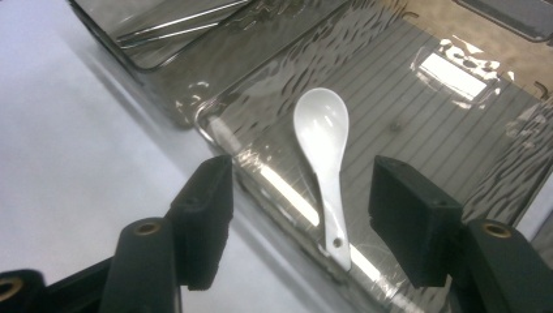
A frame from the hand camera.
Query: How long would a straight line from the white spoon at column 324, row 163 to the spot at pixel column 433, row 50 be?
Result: Looks like 16.8 centimetres.
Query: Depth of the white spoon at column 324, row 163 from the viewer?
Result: The white spoon at column 324, row 163 sits about 20.9 centimetres away.
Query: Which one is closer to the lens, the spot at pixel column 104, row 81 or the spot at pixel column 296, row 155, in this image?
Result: The spot at pixel column 296, row 155, I think.
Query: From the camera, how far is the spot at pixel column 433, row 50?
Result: Depth: 26.9 centimetres.
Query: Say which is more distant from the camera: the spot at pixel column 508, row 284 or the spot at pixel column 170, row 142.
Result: the spot at pixel column 170, row 142
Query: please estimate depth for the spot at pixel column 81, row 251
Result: Close to 20.2 centimetres.
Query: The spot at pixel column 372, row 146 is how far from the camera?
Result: Roughly 22.8 centimetres.
